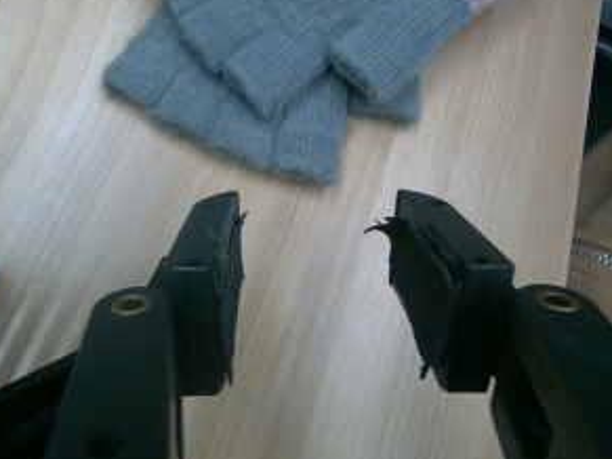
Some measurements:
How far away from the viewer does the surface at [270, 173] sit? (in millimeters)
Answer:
171
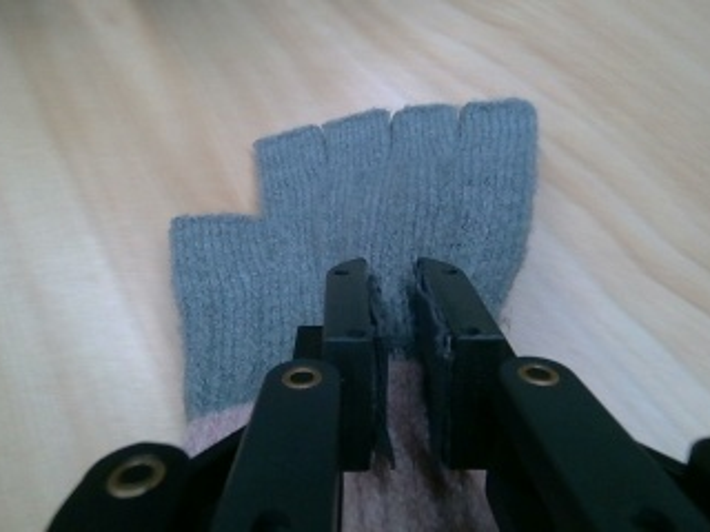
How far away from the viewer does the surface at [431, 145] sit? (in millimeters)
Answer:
157
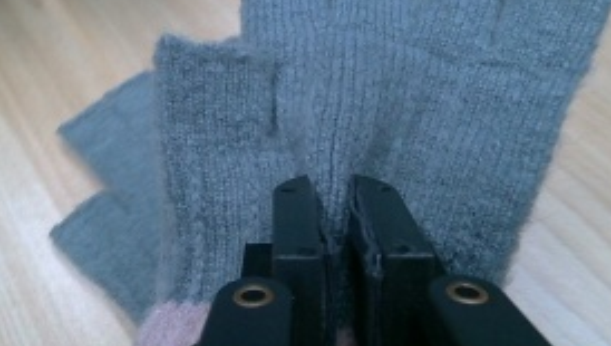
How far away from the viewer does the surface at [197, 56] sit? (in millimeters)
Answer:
110
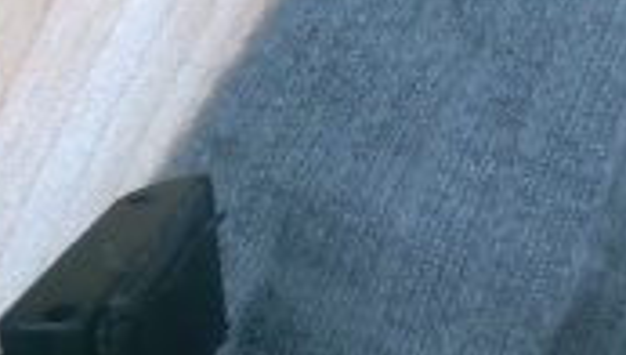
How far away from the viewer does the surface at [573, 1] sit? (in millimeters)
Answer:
144
